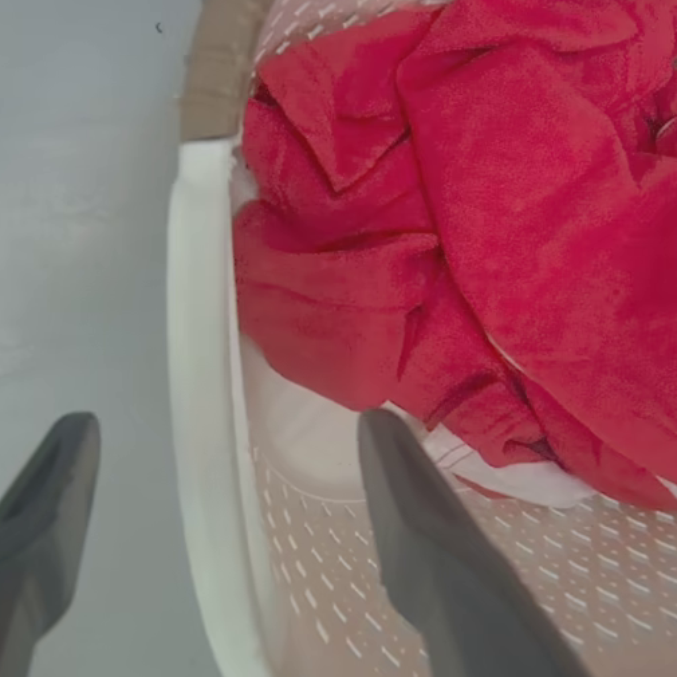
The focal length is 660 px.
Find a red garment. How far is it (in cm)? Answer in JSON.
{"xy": [543, 239], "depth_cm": 24.3}
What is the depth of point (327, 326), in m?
0.259
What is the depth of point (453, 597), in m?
0.071
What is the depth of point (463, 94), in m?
0.232
